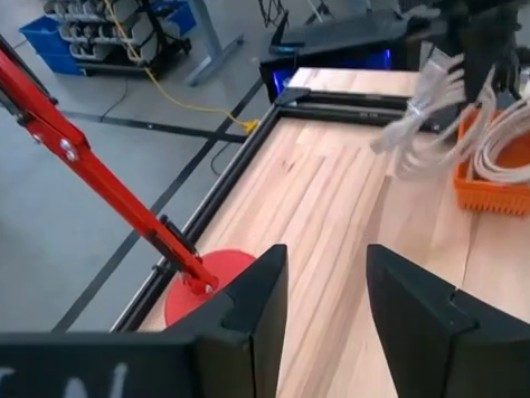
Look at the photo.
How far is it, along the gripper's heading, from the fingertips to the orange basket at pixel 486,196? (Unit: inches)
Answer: 13.7 inches
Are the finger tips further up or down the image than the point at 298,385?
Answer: Up
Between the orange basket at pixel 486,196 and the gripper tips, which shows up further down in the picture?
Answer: The gripper tips
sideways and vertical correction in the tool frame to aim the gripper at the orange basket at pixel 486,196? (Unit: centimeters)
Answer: Right: 23.6 centimeters; down: 10.0 centimeters
